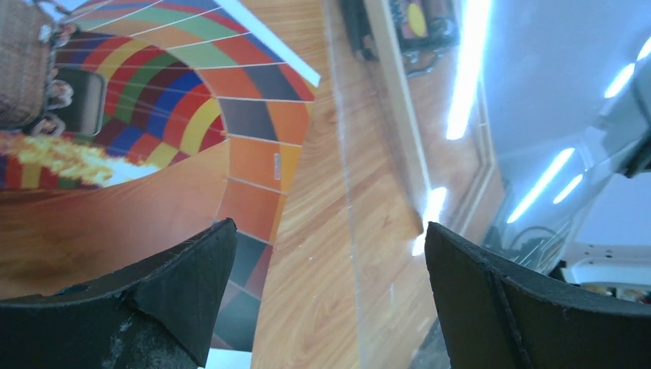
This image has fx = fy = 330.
**Question:** does the surface at [245, 328] sit closer to the lens than the surface at [308, 300] does
**Answer:** Yes.

**Question:** How far away does the surface at [117, 207] sit from the point where this was shot (inches)?
**Answer:** 8.5 inches.

**Question:** Tell me how far it is between the surface at [134, 82] and the surface at [203, 174]. [inches]
**Answer:** 3.1 inches.

**Question:** the surface at [45, 31] further than 4 inches from cam
**Answer:** Yes.

**Question:** Work out how far the surface at [319, 77] is from the surface at [245, 328]. [inches]
**Answer:** 10.5 inches.

